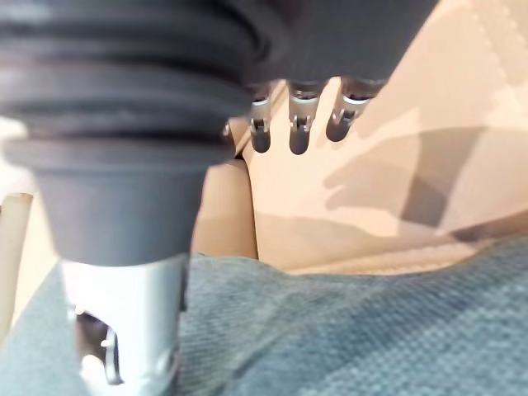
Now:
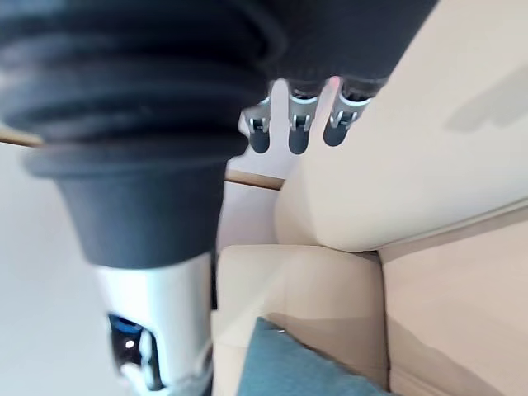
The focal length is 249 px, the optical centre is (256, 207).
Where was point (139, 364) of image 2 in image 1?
on the gripper
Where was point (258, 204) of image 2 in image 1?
hidden
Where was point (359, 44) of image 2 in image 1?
on the gripper
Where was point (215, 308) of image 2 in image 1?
on the gripper
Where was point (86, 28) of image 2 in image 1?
on the gripper
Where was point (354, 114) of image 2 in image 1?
on the gripper
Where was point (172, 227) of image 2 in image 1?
on the gripper
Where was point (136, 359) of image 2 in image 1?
on the gripper
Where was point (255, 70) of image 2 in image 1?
on the gripper
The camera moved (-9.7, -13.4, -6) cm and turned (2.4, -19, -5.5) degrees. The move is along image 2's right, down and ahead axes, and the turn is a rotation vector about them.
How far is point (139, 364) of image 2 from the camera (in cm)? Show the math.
Same point in image 1: it moves with the camera, so can't triangulate
Estimated depth ≈ 8.3 cm
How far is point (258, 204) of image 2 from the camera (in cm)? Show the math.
Same point in image 1: hidden, so can't triangulate
Estimated depth ≈ 87.9 cm
